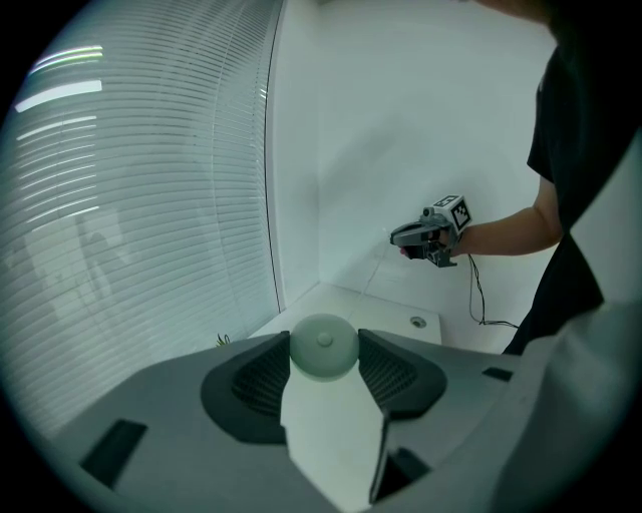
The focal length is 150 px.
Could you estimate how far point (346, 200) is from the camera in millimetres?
649

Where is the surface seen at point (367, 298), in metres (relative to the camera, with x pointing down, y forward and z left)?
(0.200, 0.676, -0.216)

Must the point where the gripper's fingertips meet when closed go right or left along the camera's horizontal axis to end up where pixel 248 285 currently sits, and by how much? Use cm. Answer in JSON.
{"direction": "left", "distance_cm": 26.0}

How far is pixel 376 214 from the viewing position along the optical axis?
23.39 inches

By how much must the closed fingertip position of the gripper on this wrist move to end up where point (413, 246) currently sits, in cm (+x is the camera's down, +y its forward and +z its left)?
(-7.4, 22.8, -21.9)

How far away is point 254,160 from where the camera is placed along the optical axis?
417mm

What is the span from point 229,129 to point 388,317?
0.84 m

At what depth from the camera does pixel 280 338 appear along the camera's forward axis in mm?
86

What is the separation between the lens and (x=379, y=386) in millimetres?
66

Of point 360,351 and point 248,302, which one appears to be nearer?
point 360,351

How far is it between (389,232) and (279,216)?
1.439ft

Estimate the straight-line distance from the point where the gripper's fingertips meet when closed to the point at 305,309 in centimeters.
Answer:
54.1

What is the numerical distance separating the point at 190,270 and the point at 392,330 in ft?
2.17

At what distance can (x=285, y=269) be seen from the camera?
1.988 ft

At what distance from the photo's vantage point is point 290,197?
0.57 m

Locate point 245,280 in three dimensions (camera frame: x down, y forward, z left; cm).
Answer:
(8.3, 47.6, 25.7)

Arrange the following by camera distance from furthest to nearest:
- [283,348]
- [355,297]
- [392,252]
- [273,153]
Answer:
[355,297] > [392,252] > [273,153] > [283,348]

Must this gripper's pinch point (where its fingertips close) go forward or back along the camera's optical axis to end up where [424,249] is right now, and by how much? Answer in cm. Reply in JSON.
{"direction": "forward", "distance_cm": 21.5}

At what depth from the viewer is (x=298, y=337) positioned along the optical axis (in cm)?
9.7

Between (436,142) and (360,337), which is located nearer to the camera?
(360,337)

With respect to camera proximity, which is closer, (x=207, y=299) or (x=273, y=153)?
(x=207, y=299)

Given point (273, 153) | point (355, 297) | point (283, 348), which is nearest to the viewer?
point (283, 348)

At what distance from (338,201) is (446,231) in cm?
48.7

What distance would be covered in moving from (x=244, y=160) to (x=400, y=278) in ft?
2.37

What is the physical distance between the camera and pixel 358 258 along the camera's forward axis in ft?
2.25

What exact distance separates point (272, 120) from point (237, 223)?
392 millimetres

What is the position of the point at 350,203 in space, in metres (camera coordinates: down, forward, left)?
(-0.229, 0.642, -0.129)
